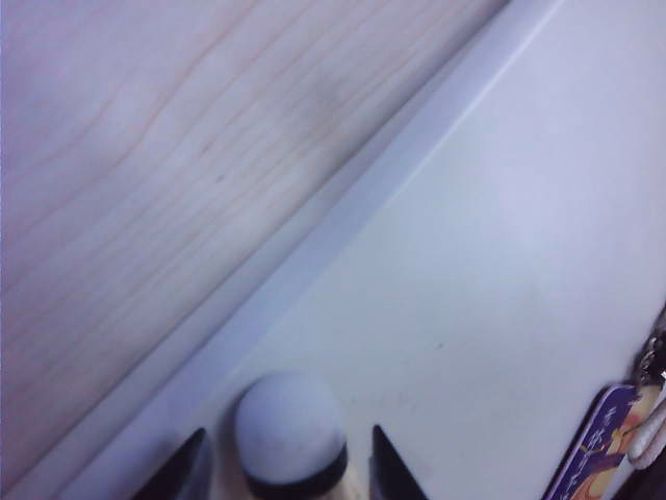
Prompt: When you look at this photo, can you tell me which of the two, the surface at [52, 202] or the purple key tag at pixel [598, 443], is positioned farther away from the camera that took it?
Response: the purple key tag at pixel [598, 443]

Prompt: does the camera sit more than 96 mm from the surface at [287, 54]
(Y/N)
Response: Y

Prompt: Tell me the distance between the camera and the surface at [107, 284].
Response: around 152 mm

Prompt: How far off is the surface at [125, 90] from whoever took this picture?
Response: around 135 mm

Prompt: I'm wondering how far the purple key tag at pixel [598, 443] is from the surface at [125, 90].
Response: around 277 mm

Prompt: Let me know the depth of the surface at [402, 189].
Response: around 128 mm

